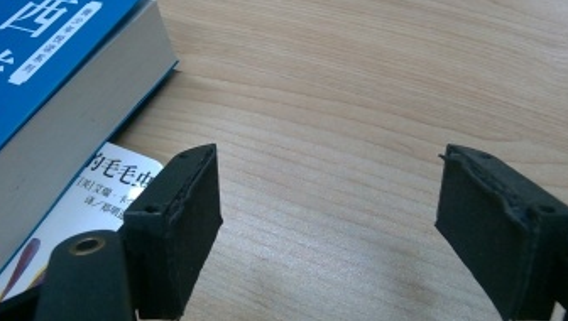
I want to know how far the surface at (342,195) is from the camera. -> Estimated at 14.4 cm.
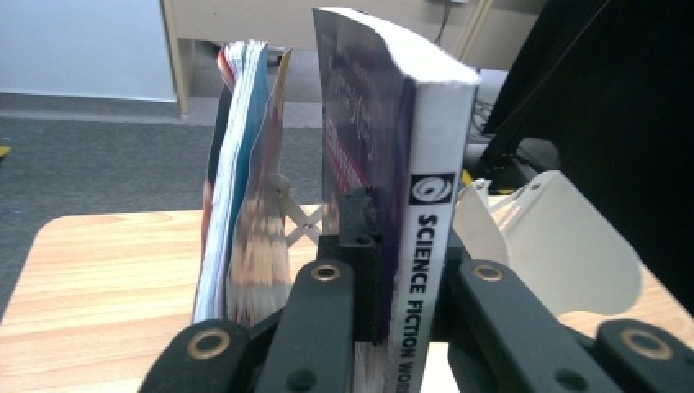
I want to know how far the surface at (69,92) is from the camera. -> Estimated at 134.1 cm.
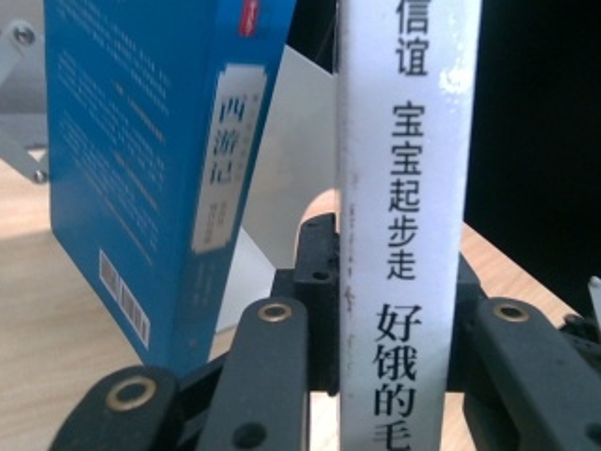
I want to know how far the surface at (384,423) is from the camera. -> Estimated at 7.4 cm.
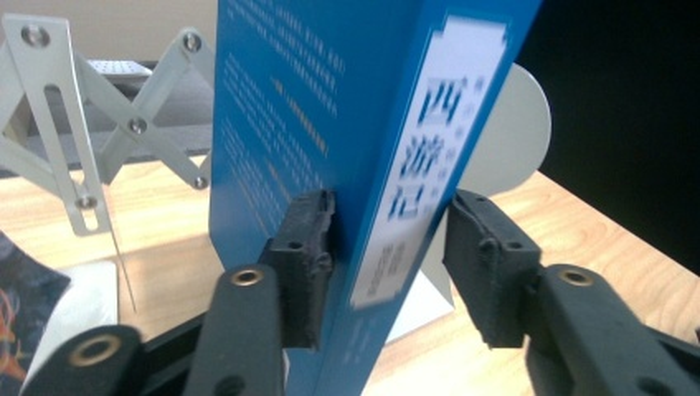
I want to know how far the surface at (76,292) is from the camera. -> Estimated at 22.2 cm.
